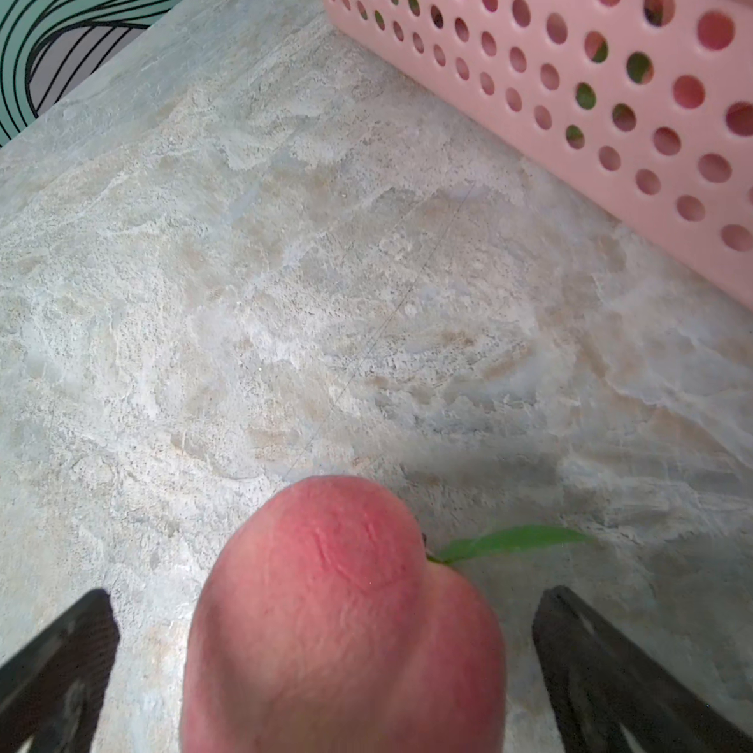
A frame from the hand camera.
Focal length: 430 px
Q1. How much do the fingers need to go left or right to get in line with the pink basket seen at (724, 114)? Use a full sentence.
A1. The left/right gap between the gripper fingers and the pink basket measures 10.0cm right.

Q2. For the gripper to line up with the pink basket, what vertical move in the gripper's own frame is needed? Use a full sentence.
A2. In the eye-in-hand camera, the up/down gap between the gripper's aim and the pink basket is 9.3cm up.

Q3. The pink basket — how far ahead of the fingertips along the approach axis? Use a full sentence.
A3. The axial distance from the jaws to the pink basket is 6.0cm.

